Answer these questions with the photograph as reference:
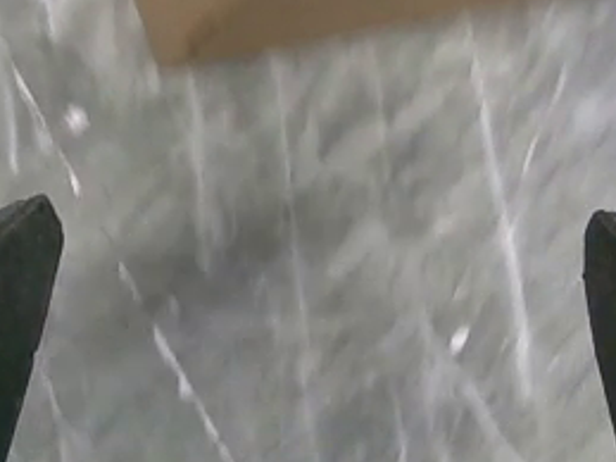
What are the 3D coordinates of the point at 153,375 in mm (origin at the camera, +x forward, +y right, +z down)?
(279, -44, 41)

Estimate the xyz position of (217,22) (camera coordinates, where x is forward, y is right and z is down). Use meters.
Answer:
(0.236, -0.023, -0.054)

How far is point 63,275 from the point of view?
0.271 metres

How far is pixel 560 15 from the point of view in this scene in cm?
34.0

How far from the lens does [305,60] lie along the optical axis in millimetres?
302

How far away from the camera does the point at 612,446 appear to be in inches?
13.13

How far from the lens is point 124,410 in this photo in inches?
10.83

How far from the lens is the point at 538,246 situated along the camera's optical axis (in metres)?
0.329

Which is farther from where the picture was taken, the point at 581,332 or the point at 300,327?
the point at 581,332

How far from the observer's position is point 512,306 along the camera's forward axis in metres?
0.323

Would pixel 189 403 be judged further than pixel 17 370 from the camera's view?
Yes

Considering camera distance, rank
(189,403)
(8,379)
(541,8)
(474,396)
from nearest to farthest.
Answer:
(8,379)
(189,403)
(474,396)
(541,8)

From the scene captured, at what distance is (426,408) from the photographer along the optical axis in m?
0.309

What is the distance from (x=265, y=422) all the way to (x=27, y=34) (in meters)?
0.135

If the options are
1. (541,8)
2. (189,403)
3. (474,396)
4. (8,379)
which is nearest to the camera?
(8,379)

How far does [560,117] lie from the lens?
1.104 feet

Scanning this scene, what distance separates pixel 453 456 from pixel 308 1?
0.160 metres

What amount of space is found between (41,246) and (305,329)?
159 mm

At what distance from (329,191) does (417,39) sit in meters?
0.064

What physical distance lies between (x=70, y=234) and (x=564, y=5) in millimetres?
198

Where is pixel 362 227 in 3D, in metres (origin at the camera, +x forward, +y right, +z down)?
(0.305, 0.018, -0.002)

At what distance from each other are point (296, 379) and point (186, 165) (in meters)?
0.074
